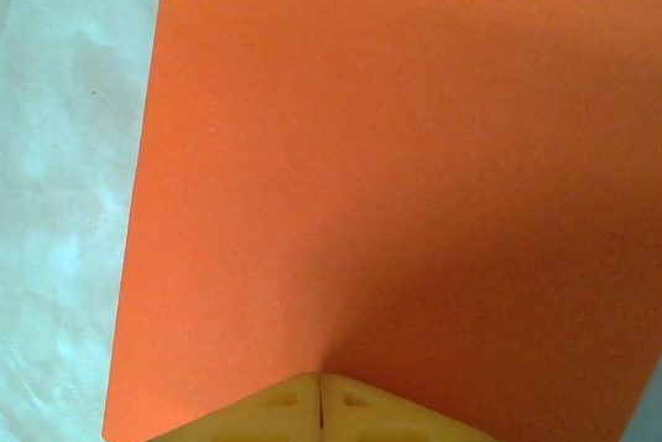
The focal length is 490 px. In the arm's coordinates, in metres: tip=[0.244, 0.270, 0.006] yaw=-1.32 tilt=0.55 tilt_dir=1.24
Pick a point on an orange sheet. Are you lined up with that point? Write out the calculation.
Orange sheet: at (425, 181)
Spot straight below the gripper: (321, 400)
Error right in the picture ~ 0.018 m
Error up in the picture ~ 0.043 m
Picture right, in the arm's axes = (cos(yaw), sin(yaw)) = (cos(-1.32), sin(-1.32)) = (0.248, -0.969)
Picture up, in the arm's axes = (-sin(yaw), cos(yaw)) = (0.969, 0.248)
Move = error right * picture right + error up * picture up = 0.018 * (0.248, -0.969) + 0.043 * (0.969, 0.248) = (0.046, -0.007) m
Target = tip + move = (0.244, 0.270) + (0.046, -0.007) = (0.290, 0.263) m
Length of the move = sqrt(0.046**2 + (-0.007)**2) = 0.047 m
Lined up (within 0.02 m)? 0.047 >= 0.02, so no
